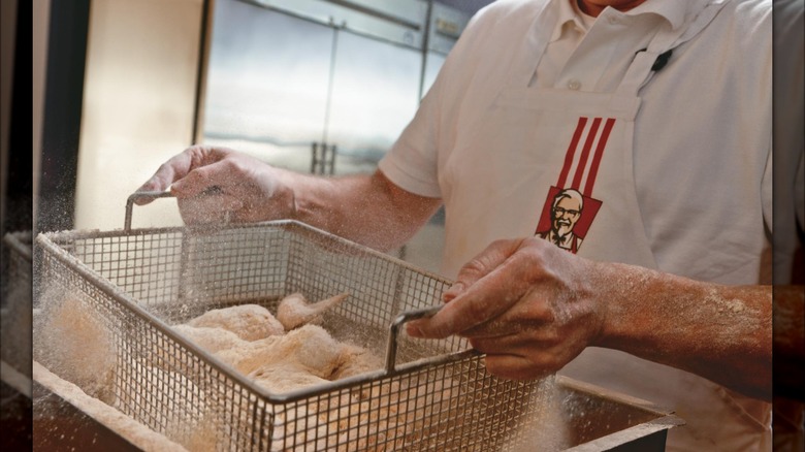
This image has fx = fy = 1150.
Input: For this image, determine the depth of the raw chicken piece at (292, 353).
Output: It's about 100.7 cm away.
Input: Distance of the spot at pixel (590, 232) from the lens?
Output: The depth is 104.0 cm.
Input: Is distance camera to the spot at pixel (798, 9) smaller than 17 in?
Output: No.
